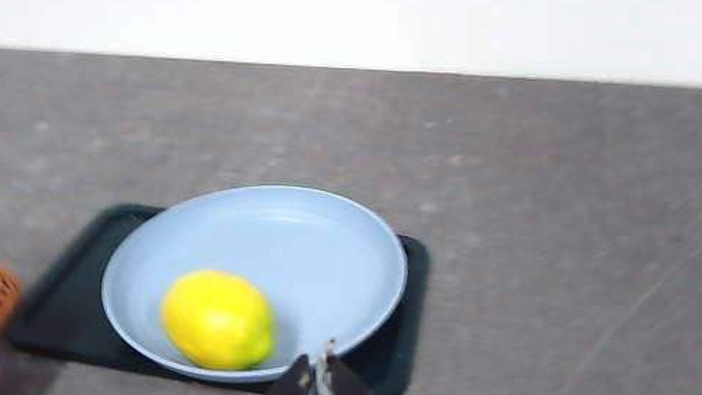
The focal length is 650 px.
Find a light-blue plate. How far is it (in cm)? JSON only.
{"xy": [323, 258], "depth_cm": 47.8}
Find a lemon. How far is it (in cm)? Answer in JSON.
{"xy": [216, 319], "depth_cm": 36.7}
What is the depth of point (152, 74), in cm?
79.4
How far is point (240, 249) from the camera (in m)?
0.49
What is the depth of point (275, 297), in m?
0.45
